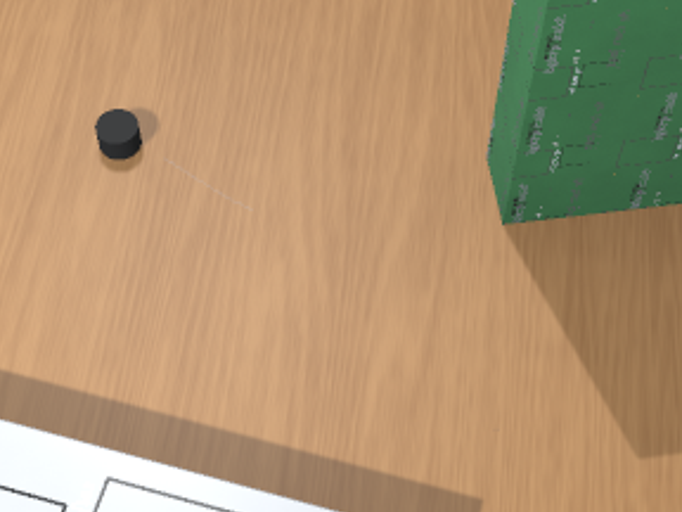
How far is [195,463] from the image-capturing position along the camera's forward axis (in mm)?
572

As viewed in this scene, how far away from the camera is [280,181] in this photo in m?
0.643

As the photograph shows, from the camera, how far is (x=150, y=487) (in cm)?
50.2

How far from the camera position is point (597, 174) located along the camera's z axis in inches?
23.88

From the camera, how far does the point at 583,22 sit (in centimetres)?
51.6

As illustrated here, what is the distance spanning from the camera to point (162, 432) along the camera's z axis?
57.8 centimetres
